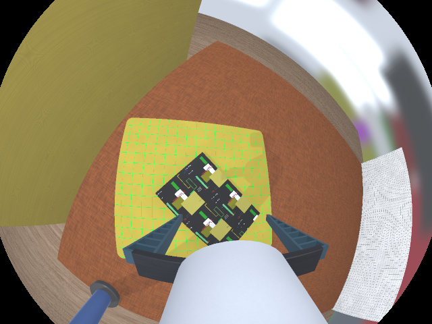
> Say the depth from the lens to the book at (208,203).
That's 13.0 in.
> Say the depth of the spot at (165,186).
That's 12.3 in.
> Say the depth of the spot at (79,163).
That's 15.3 in.
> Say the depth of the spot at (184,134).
That's 15.1 in.
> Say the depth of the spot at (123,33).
That's 9.8 in.
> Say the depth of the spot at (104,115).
That's 16.8 in.
